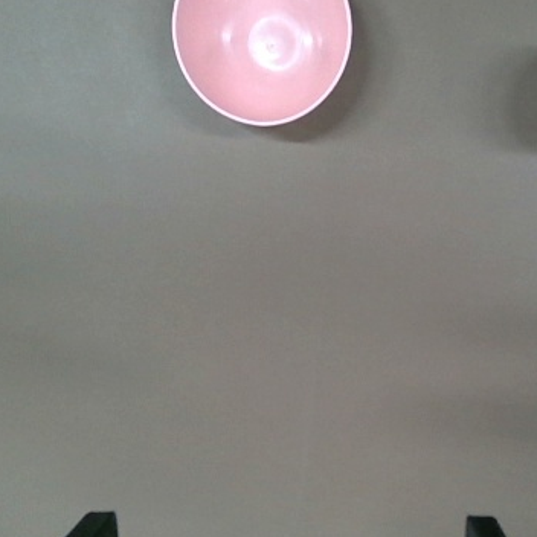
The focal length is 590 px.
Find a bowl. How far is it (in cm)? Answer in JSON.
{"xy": [263, 22], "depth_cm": 47.6}
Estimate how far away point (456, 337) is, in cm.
54.3
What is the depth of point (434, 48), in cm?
48.5
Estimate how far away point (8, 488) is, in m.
0.609
